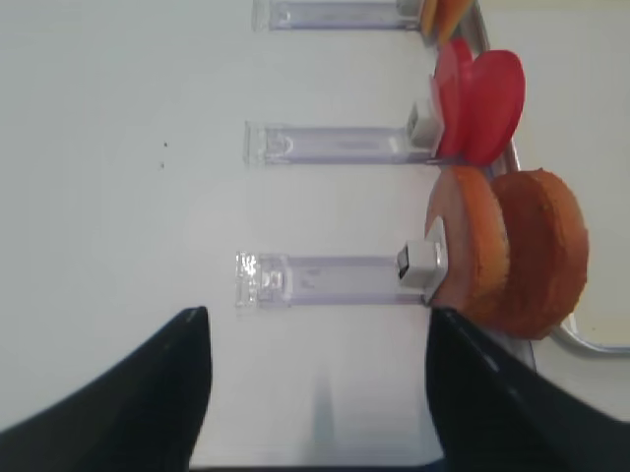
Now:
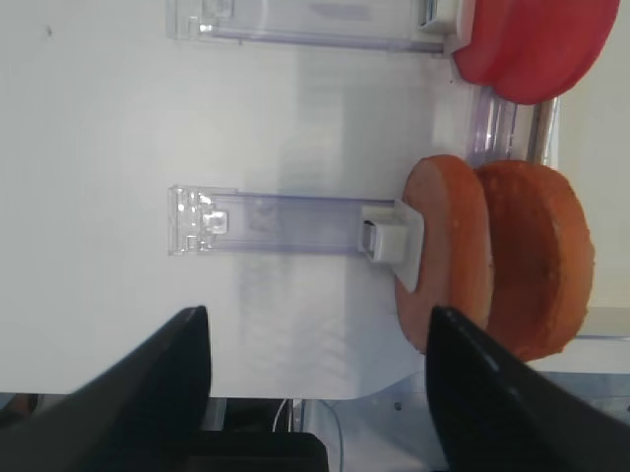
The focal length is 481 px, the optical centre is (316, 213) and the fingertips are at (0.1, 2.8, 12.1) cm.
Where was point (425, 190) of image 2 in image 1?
[443, 198]
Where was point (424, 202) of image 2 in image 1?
[442, 207]
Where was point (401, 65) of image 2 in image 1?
[403, 171]
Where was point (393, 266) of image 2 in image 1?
[426, 290]
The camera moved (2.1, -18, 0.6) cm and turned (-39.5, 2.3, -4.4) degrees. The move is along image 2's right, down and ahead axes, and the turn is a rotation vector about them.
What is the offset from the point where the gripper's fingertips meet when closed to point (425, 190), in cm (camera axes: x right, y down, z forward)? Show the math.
Same point in image 1: (443, 198)
Lens distortion: small
Without the rotation = (443, 198) rotated by (39.5, -2.3, 4.4) degrees = (475, -191)
Disparity in y = -191 - 190 = -381 px
Pixels from centre = -191 - 213 = -404 px
Depth = (focal length * move down - pixels from centre * move ahead) / disparity = (481 * (-18) - (-404) * 0.6) / (-381) = (-8658 - (-242.4)) / (-381) = -8415.6 / (-381) = 22.1 cm
Right of the camera = (x - centre x) * depth / focal length = (425 - 316) * 22.1 / 481 = 5.0 cm
Down from the camera = (y - centre y) * depth / focal length = (190 - 213) * 22.1 / 481 = -1.1 cm
From the fingertips = (right, down, depth) - fingertips = (5.0, -1.1, 22.1) - (0.1, 2.8, 12.1) = (4.9, -3.9, 10.0) cm
If I closed now, would that point be between the fingertips? no
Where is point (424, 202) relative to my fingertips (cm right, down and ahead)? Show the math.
Same point in image 1: (442, 207)
Lens distortion: small
Without the rotation = (442, 207) rotated by (39.5, -2.3, 4.4) degrees = (471, -177)
Disparity in y = -177 - 202 = -379 px
Pixels from centre = -177 - 213 = -390 px
Depth = (focal length * move down - pixels from centre * move ahead) / disparity = (481 * (-18) - (-390) * 0.6) / (-379) = (-8658 - (-234)) / (-379) = -8424 / (-379) = 22.2 cm
Right of the camera = (x - centre x) * depth / focal length = (424 - 316) * 22.2 / 481 = 5.0 cm
Down from the camera = (y - centre y) * depth / focal length = (202 - 213) * 22.2 / 481 = -0.5 cm
From the fingertips = (right, down, depth) - fingertips = (5.0, -0.5, 22.2) - (0.1, 2.8, 12.1) = (4.9, -3.3, 10.1) cm
If I closed now, would that point be between the fingertips? no
